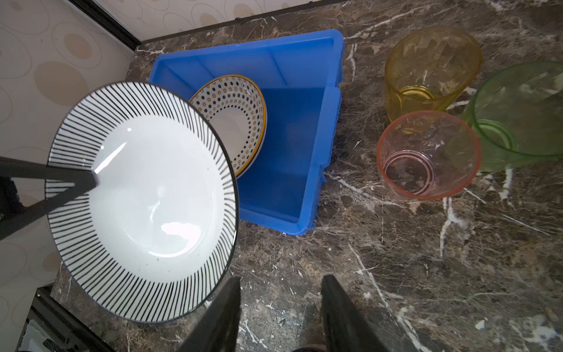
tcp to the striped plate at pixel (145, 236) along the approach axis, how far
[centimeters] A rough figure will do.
10 centimeters.
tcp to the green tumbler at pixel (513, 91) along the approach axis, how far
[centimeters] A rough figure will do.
14 centimeters.
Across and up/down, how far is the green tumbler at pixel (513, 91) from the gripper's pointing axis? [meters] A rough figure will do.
Right 0.23 meters, up 0.07 meters.
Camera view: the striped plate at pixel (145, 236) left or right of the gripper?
Left.
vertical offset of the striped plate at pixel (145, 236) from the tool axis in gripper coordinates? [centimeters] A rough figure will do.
Down 6 centimeters.
